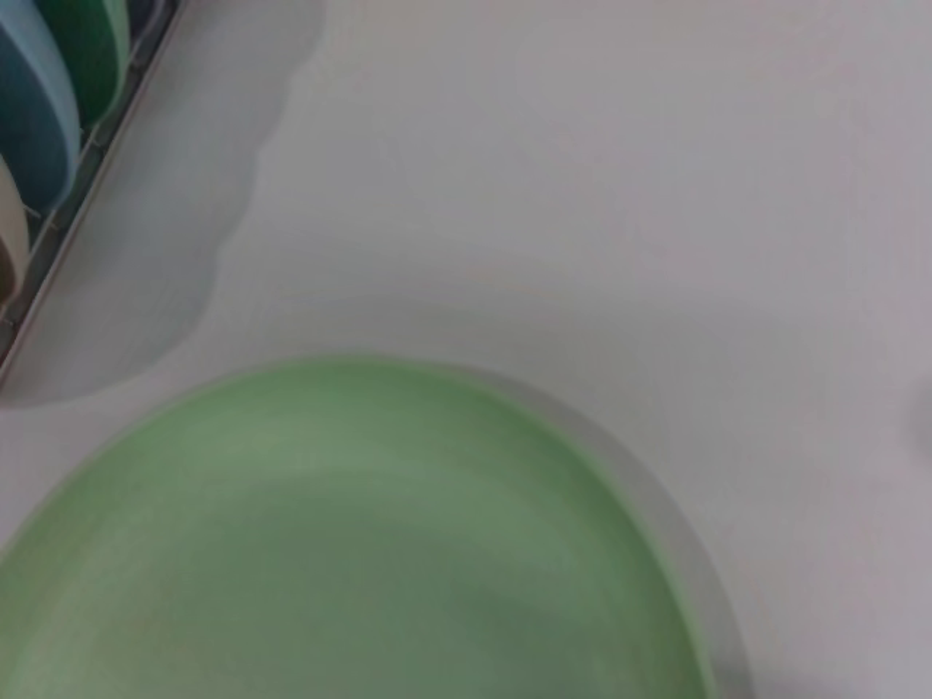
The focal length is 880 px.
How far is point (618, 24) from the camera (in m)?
0.30
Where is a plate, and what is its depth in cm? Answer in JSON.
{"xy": [325, 527], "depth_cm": 25.6}
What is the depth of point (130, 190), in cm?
31.4
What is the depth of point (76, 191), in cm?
31.1
